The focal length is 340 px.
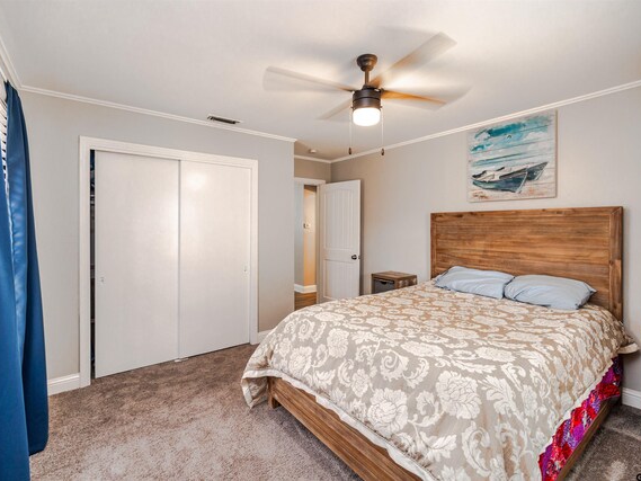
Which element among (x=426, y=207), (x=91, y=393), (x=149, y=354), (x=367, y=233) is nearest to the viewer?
(x=91, y=393)

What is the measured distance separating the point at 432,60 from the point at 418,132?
173 centimetres

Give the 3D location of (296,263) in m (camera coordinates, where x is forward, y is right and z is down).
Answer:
(6.87, -0.49, 0.46)

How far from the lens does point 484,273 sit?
3.29 m

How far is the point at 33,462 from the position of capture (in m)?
1.94

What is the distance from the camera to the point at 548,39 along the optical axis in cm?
199

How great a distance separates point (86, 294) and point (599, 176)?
4.44 meters

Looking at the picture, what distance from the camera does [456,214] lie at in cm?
374

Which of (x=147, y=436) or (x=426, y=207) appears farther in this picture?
(x=426, y=207)

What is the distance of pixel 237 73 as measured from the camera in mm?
2413

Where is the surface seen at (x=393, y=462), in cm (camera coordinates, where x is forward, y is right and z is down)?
(162, 35, 105)

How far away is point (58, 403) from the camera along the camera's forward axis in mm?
2601

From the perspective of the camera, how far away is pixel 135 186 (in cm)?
317

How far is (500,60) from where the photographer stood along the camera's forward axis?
2.23 m

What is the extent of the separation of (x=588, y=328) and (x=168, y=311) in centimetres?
347

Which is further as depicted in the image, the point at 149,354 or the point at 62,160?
the point at 149,354

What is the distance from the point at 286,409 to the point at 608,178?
312 centimetres

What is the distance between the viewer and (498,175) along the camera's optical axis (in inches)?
135

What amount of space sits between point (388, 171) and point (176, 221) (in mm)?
2738

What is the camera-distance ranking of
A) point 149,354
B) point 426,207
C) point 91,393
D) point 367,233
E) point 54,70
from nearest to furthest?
1. point 54,70
2. point 91,393
3. point 149,354
4. point 426,207
5. point 367,233

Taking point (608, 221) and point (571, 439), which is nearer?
point (571, 439)

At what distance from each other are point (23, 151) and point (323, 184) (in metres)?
3.79

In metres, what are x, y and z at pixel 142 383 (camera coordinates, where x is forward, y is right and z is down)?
(2.95, -1.56, 1.26)
